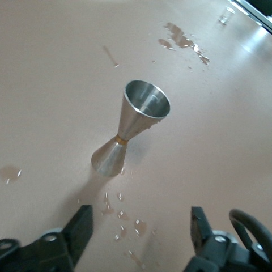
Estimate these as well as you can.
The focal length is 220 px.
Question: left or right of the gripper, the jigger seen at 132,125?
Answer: left

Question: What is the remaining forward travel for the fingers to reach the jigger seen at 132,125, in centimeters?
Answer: 4.7

